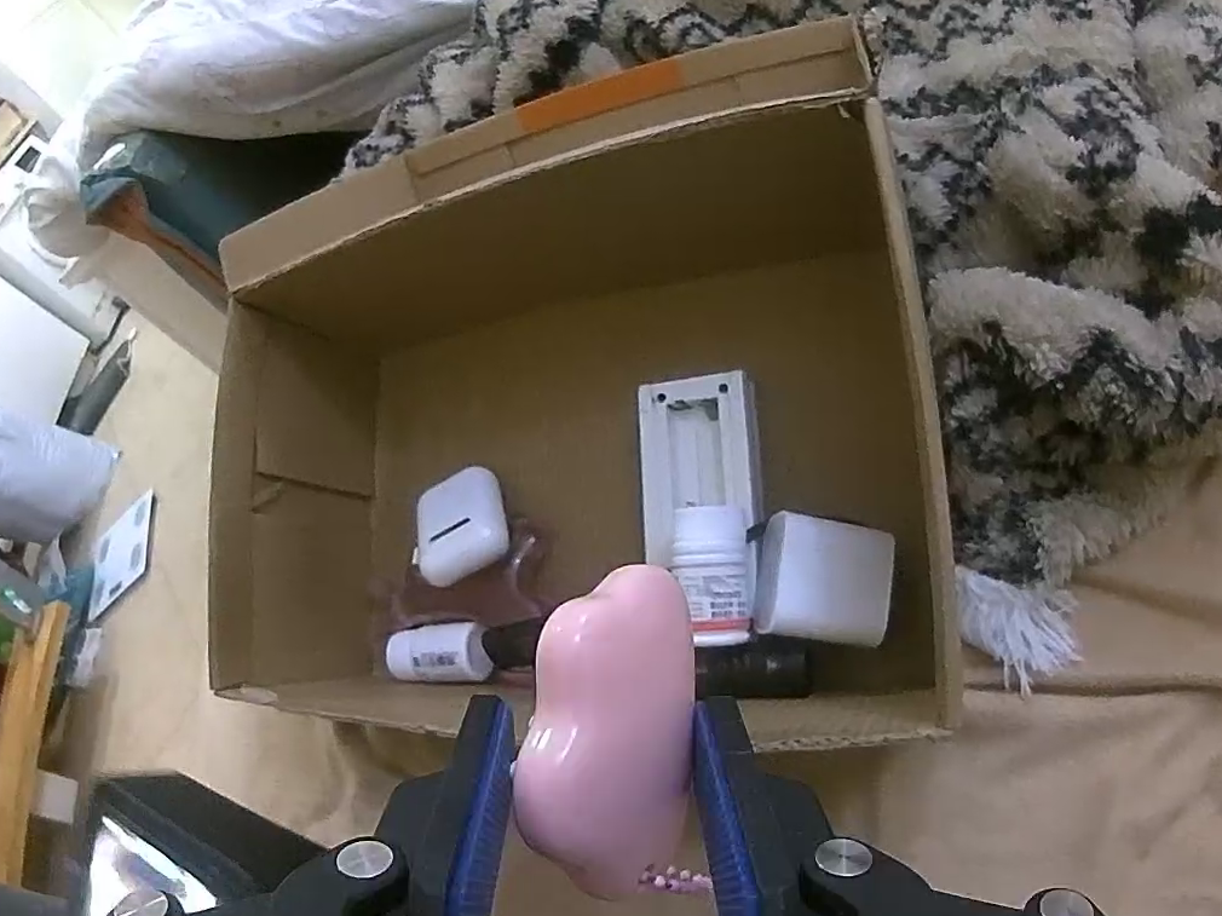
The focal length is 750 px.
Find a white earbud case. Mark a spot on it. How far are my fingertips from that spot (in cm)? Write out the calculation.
Where the fingertips would meet: at (612, 737), depth ~ 12.9 cm
White earbud case: at (461, 525), depth ~ 31.9 cm
Forward = object depth - fingertip depth = 31.9 - 12.9 = 19.0 cm
Right of the fingertips ~ -6.4 cm
Down from the fingertips ~ -3.9 cm
Total distance = sqrt(forward**2 + right**2 + down**2) = sqrt(19.0**2 + (-6.4)**2 + (-3.9)**2) = 20.4 cm
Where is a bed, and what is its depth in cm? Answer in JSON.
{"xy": [1217, 783], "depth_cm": 18.1}
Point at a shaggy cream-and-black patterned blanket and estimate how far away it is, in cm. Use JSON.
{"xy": [1072, 178], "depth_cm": 22.4}
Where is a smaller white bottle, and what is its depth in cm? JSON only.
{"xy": [433, 652], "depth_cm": 32.8}
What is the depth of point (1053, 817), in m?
0.207
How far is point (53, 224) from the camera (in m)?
0.679
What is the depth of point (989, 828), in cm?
21.6
